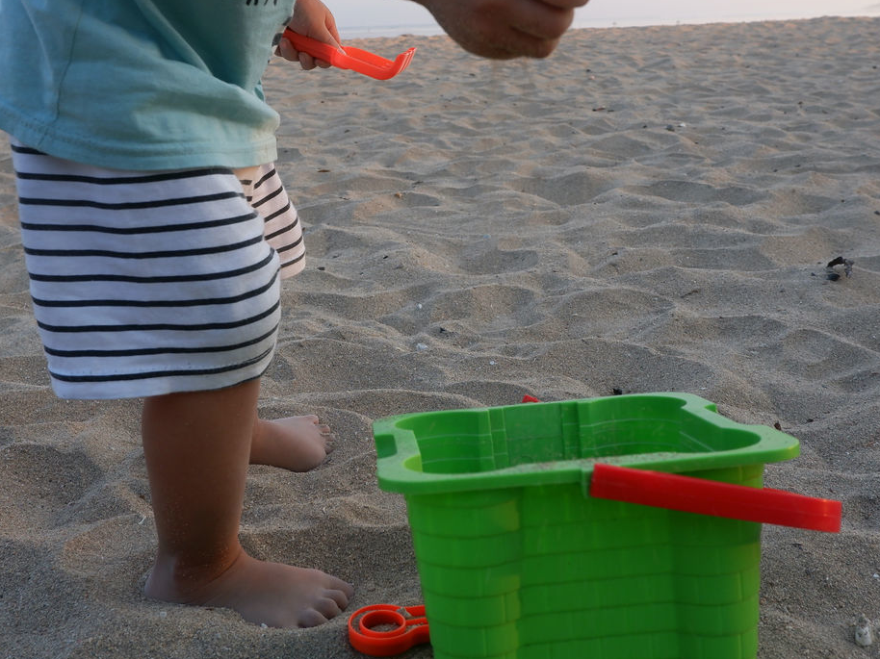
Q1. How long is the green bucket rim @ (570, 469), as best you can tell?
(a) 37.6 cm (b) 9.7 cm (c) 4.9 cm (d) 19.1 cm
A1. (d)

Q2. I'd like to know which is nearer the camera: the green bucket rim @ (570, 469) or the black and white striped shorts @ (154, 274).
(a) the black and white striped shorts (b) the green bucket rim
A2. (b)

